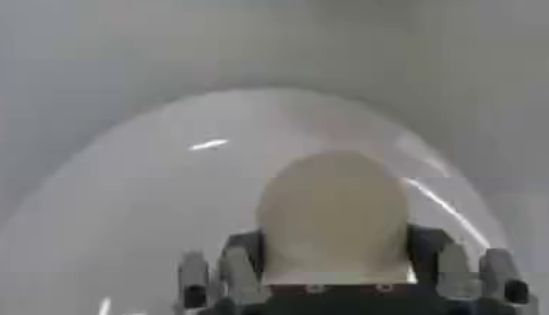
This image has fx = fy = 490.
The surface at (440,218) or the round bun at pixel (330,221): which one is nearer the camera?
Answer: round bun at pixel (330,221)
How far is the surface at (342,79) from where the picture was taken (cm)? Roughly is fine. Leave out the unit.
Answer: 30
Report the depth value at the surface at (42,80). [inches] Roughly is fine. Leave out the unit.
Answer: 11
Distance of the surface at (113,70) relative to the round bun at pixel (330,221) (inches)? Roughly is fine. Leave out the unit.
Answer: 7
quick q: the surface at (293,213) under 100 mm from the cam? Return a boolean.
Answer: False
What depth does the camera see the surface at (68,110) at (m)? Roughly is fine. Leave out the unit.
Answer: 0.28
